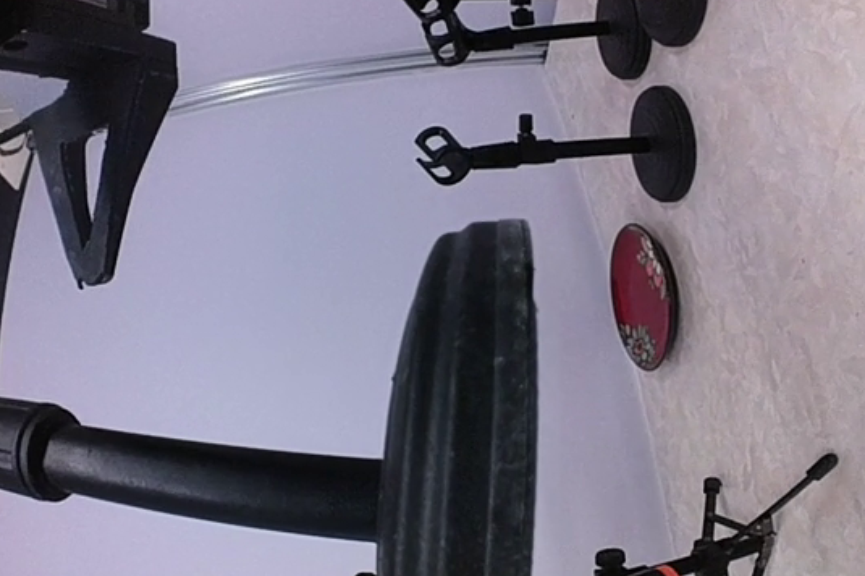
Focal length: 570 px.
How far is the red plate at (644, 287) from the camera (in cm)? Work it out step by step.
Actual size ~ 15.4 cm
Opposite edges: (637, 226), (652, 369)
Size in pixels = sqrt((652 - 637)**2 + (369 - 226)**2) = 144 px
Depth = focal length * actual size / size in pixels = 570 * 15.4 / 144 = 61.0 cm
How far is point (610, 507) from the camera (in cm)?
64.0
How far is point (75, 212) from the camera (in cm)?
16.2
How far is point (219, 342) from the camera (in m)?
0.731
